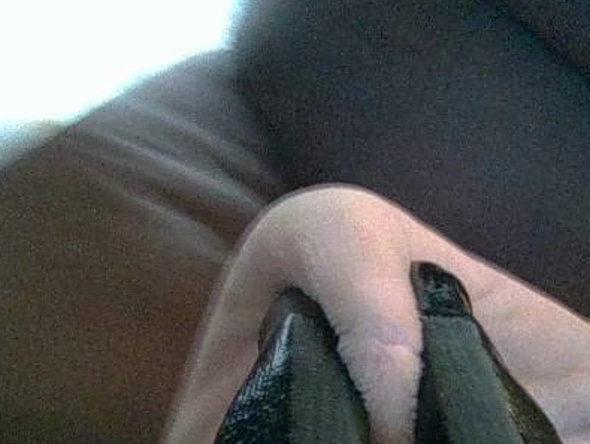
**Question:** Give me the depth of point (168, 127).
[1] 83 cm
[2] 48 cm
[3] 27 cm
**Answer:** 2

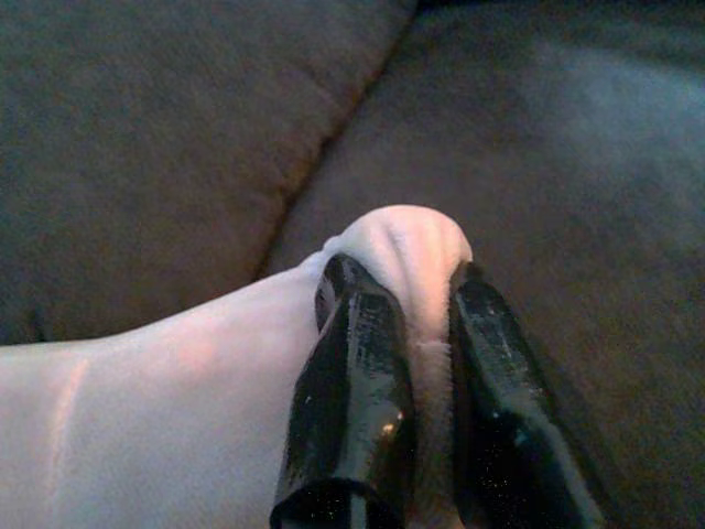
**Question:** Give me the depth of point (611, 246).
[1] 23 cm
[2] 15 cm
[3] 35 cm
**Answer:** 1

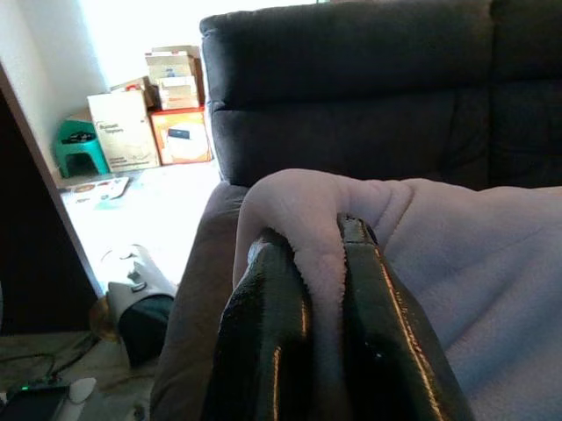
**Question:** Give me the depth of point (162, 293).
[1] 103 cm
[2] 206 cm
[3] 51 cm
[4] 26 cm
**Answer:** 1

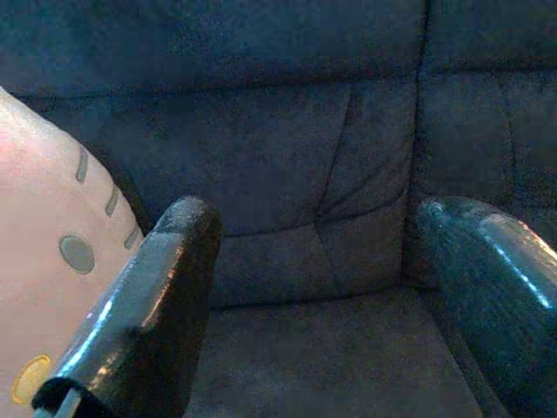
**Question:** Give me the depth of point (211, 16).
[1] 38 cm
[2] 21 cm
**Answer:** 1

